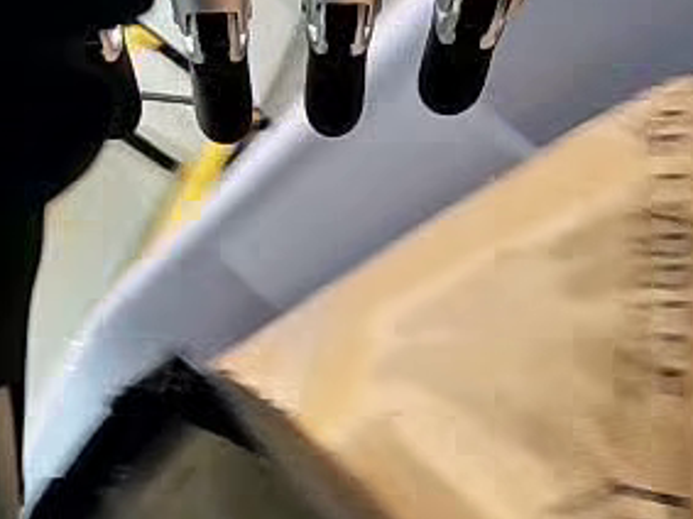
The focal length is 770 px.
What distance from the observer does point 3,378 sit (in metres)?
0.068

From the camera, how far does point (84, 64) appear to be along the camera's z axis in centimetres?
5.8

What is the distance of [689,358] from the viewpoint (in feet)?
0.435

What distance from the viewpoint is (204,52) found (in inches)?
6.17

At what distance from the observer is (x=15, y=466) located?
0.253ft

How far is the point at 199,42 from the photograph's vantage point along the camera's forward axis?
0.507 ft

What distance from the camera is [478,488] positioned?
143 millimetres
